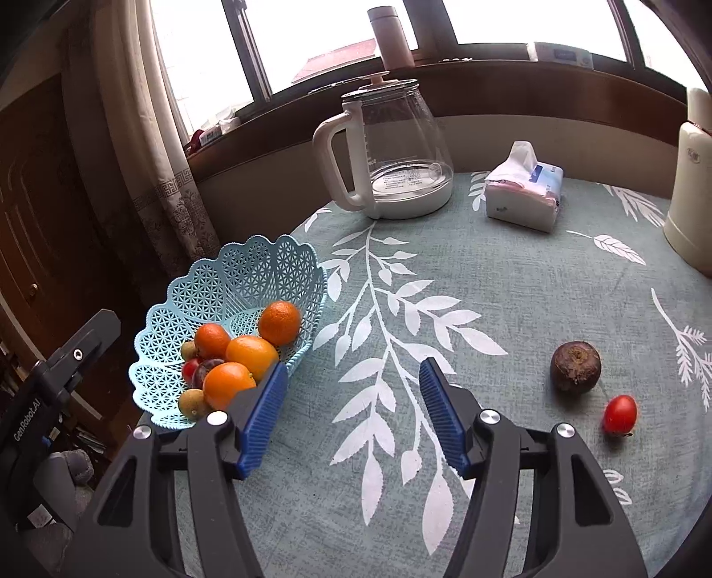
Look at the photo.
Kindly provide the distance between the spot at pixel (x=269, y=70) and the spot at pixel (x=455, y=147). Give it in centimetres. Close to 63.8 cm.
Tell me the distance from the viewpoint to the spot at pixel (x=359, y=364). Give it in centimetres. Depth: 21.0 cm.
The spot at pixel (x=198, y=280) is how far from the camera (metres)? The depth is 0.287 m.
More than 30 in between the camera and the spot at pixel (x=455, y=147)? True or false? false
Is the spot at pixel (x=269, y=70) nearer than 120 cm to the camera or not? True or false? true
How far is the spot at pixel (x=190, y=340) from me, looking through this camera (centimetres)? Estimated at 26.3 cm.
